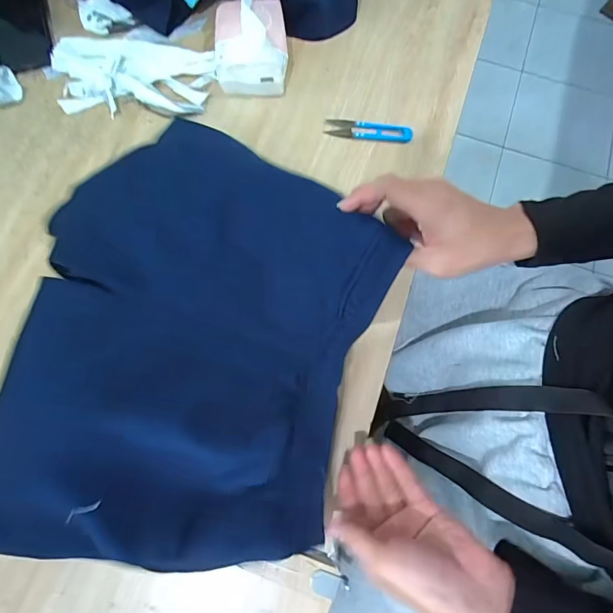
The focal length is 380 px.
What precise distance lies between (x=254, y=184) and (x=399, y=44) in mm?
356

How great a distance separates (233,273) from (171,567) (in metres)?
0.295

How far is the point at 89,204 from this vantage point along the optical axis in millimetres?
456

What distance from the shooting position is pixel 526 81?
1593 millimetres

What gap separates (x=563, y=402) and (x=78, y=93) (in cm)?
70.3

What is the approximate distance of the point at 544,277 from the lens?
45.8 centimetres

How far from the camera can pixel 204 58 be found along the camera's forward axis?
1.832 feet

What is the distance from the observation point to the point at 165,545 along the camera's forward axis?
355mm

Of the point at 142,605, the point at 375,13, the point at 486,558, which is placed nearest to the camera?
the point at 486,558

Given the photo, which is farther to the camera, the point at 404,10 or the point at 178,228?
the point at 404,10

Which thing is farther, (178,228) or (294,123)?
(294,123)

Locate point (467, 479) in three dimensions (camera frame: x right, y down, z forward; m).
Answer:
(0.165, 0.176, 0.389)

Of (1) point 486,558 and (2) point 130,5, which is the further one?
(2) point 130,5

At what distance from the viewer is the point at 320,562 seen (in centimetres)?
39.0

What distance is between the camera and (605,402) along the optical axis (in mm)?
309

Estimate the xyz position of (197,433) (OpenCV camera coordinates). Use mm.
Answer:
(-104, 120, 363)

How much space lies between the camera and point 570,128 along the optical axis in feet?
5.231

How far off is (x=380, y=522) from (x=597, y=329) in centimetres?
27.9

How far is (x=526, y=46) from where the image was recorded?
5.388 feet

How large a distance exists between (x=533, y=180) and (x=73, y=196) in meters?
1.715

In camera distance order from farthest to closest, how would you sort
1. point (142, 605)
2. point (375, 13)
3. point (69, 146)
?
1. point (375, 13)
2. point (69, 146)
3. point (142, 605)

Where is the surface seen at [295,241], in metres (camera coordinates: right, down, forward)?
(-0.012, -0.071, 0.418)

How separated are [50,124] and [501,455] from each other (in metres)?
0.707
